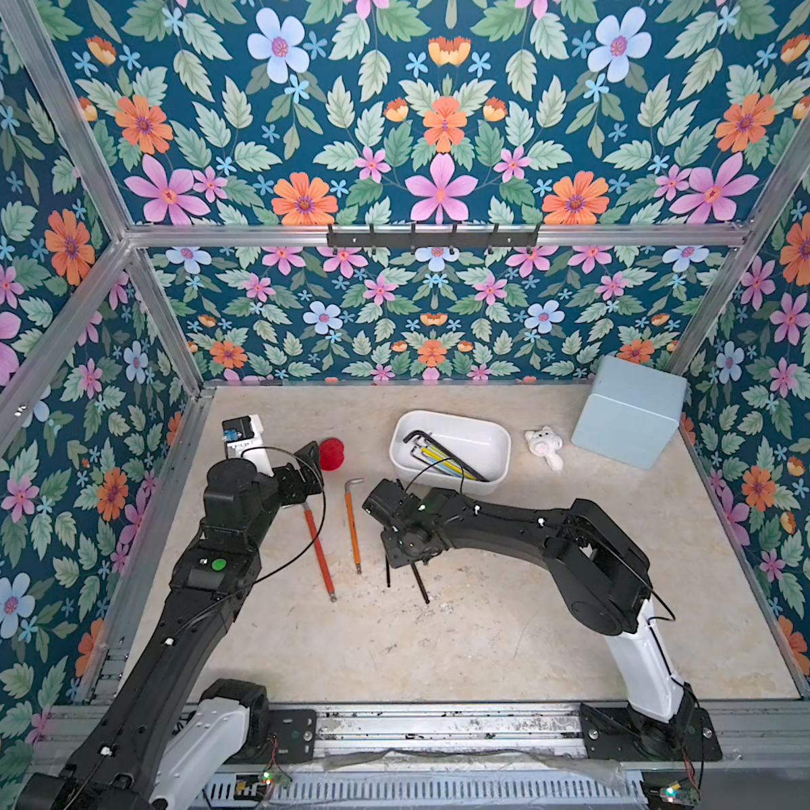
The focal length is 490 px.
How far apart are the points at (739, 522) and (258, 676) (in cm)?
97.6
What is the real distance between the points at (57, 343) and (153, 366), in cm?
35.6
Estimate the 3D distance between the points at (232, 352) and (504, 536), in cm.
86.4
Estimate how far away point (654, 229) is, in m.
0.960
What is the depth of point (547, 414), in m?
1.177
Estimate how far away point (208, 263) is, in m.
1.010
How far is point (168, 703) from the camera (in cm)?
45.2
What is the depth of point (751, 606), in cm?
89.5
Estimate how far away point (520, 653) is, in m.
0.833
